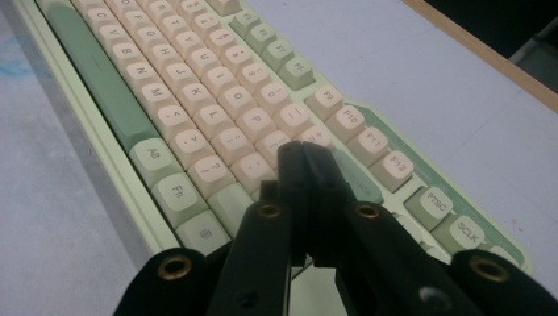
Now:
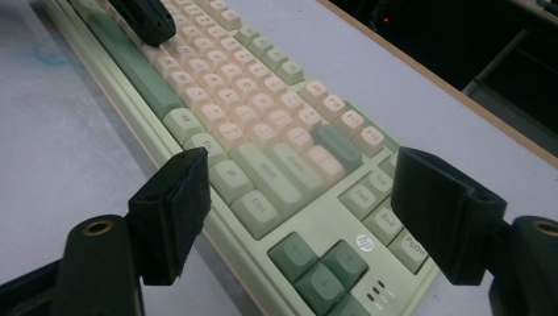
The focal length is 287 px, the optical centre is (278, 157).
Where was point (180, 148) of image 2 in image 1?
[149, 195]
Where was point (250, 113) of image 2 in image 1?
[239, 139]
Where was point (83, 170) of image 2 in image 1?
[37, 219]
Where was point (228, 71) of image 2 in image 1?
[215, 78]
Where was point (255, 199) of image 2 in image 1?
hidden
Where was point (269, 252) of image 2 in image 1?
out of view
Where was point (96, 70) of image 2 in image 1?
[58, 83]
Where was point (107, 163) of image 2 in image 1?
[66, 208]
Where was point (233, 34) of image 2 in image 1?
[228, 22]
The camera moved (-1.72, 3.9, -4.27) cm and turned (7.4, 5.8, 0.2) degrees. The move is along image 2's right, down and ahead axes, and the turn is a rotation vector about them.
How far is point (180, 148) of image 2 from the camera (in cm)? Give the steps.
Match in image 1: (149, 195)
Lens distortion: small
Corrected for the turn = (149, 195) rotated by (-7.4, -5.8, -0.2) degrees = (108, 237)
Parallax in y = 237 − 148 = 89 px
Pixels from centre = 237 − 157 = 80 px
Depth = (focal length × move down − pixels from centre × move ahead) / parallax = (287 × 3.9 − 80 × (-4.27)) / 89 = (1119.3 − (-341.6)) / 89 = 1460.9 / 89 = 16.4 cm
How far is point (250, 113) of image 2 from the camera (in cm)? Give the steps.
Match in image 1: (239, 139)
Lens distortion: small
Corrected for the turn = (239, 139) rotated by (-7.4, -5.8, -0.2) degrees = (209, 176)
Parallax in y = 176 − 113 = 63 px
Pixels from centre = 176 − 157 = 19 px
Depth = (focal length × move down − pixels from centre × move ahead) / parallax = (287 × 3.9 − 19 × (-4.27)) / 63 = (1119.3 − (-81.13)) / 63 = 1200.43 / 63 = 19.1 cm
